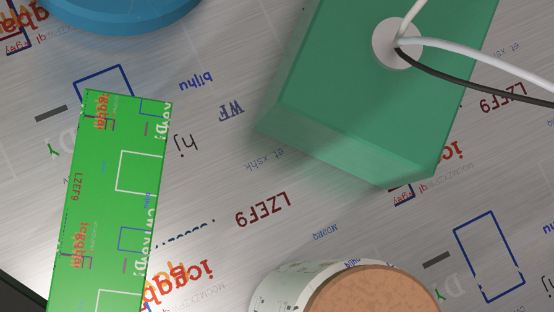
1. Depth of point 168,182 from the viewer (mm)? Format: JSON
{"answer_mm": 480}
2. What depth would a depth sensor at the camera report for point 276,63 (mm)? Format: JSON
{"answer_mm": 503}
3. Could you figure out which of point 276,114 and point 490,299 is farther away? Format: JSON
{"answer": "point 490,299"}
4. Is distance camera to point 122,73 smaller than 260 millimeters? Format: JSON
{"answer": false}
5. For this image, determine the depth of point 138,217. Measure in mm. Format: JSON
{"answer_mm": 311}
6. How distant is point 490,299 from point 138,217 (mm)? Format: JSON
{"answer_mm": 286}
